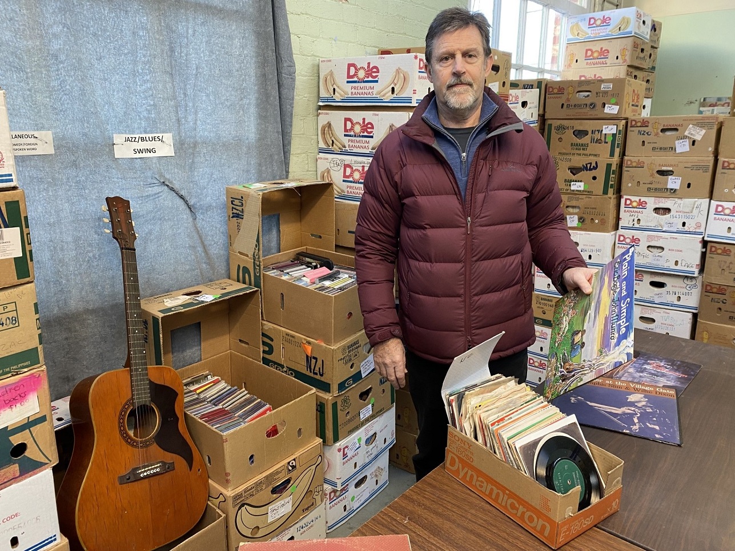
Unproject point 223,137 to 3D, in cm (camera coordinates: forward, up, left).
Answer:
(221, 55, 58)

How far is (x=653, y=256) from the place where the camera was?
3236 mm

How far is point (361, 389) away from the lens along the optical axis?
7.33 feet

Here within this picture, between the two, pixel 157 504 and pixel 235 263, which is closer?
pixel 157 504

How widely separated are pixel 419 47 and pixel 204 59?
1.10 metres

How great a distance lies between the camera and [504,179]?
4.90 ft

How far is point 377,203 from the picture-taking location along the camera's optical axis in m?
1.58

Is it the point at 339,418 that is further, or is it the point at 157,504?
the point at 339,418

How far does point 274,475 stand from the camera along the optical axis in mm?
1826

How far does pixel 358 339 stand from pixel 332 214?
0.62 meters

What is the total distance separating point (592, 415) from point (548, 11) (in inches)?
214

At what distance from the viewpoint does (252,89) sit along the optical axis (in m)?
2.29

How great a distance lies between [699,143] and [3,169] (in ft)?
10.5

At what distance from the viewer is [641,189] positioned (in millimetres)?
3221

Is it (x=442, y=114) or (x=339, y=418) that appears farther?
(x=339, y=418)

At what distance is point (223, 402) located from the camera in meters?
1.98

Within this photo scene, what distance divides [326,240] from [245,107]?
2.17ft

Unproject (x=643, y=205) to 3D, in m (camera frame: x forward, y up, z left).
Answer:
(3.23, 0.41, -1.61)

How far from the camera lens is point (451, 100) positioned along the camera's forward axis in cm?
146

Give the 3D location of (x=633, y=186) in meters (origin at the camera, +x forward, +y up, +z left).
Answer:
(3.24, 0.52, -1.56)

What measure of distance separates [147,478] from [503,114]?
1.44 meters

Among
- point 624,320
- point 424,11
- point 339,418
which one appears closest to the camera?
point 624,320

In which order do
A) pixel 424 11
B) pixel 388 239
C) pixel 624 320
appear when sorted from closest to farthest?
pixel 624 320, pixel 388 239, pixel 424 11
